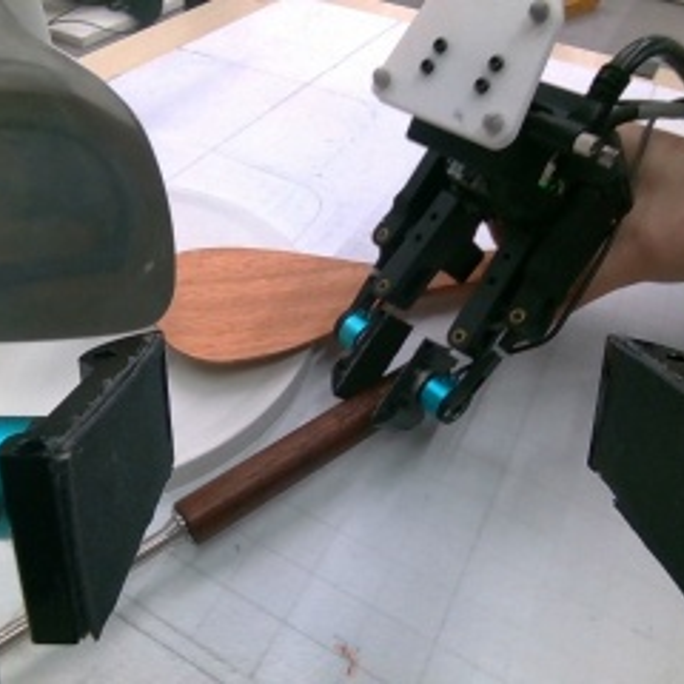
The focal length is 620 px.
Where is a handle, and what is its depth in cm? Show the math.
Position in the image: (243, 488)
Endpoints: (186, 524), (376, 407)
Size in the image = sqrt((376 - 186)**2 + (524 - 407)**2) = 223 px
Physical size ~ 8.7 cm
Distance from the camera = focal length * physical size / size in the image = 620 * 8.7 / 223 = 24.2 cm
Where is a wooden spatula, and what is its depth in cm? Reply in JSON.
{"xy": [260, 300], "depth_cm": 28.7}
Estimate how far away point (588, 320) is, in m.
0.325
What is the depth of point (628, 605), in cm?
22.0
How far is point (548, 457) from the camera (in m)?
0.262
